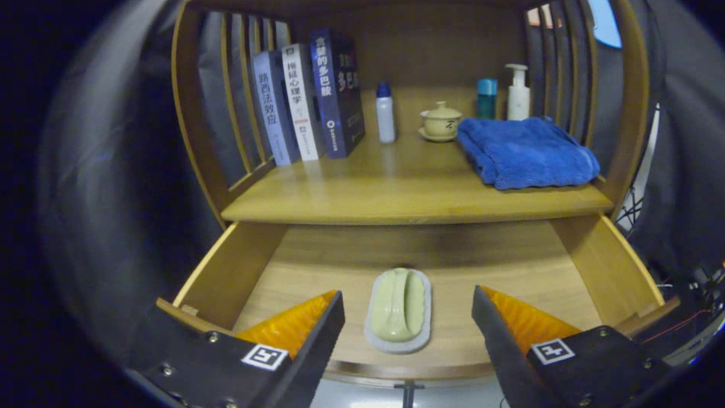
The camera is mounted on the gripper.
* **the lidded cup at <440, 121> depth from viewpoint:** 16 in.
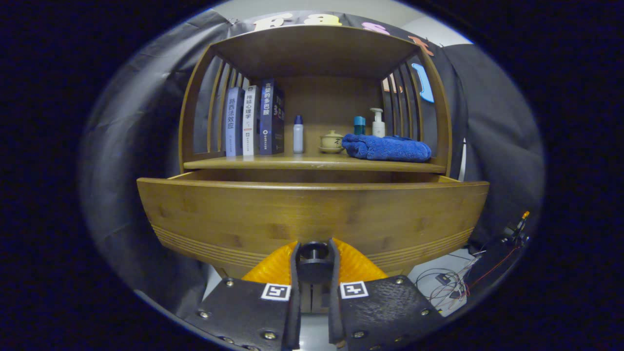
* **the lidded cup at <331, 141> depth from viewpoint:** 18 in.
